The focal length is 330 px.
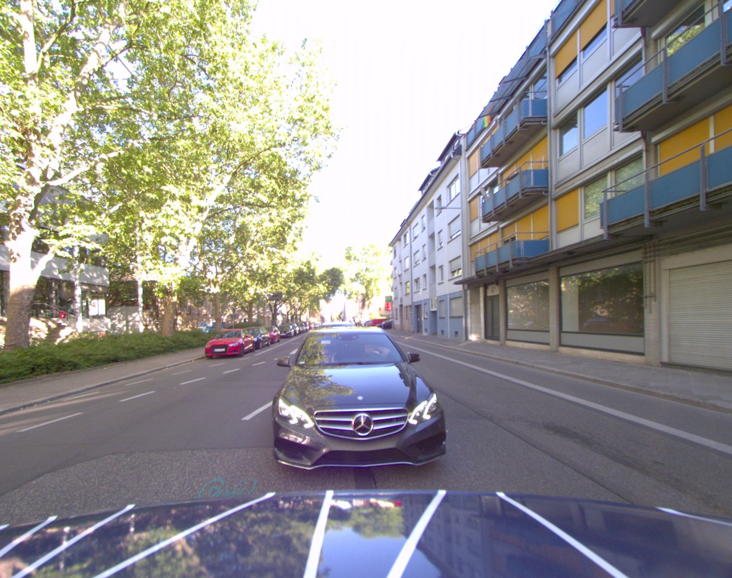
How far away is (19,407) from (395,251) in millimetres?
44275

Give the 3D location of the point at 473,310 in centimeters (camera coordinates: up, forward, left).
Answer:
(-144, 2172, -661)

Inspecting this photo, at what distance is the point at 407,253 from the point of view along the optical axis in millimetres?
40239

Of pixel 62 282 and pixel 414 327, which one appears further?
pixel 414 327

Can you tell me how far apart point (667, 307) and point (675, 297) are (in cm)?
32

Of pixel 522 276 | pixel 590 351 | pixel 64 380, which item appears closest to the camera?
pixel 64 380

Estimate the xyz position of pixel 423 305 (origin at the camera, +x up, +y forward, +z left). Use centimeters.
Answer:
(-170, 3307, -536)

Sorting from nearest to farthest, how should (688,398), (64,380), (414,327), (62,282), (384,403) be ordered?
(384,403) → (688,398) → (64,380) → (62,282) → (414,327)

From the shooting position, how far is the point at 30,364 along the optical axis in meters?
8.39

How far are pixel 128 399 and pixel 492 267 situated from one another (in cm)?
1477

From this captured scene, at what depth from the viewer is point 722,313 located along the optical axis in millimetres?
8433

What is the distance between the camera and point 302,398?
131 inches

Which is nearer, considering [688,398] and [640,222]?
[688,398]

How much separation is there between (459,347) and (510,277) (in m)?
4.60

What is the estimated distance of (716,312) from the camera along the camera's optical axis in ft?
28.0

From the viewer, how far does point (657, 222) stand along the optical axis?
838cm

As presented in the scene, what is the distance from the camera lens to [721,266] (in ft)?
27.9

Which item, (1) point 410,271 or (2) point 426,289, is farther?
(1) point 410,271

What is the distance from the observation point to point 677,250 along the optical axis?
9.32 meters

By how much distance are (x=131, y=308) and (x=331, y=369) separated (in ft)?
141

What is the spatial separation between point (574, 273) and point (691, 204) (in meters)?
5.49

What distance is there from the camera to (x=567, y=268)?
43.8 feet

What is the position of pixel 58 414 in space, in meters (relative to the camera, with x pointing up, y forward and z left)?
(-2.59, 5.99, 6.41)
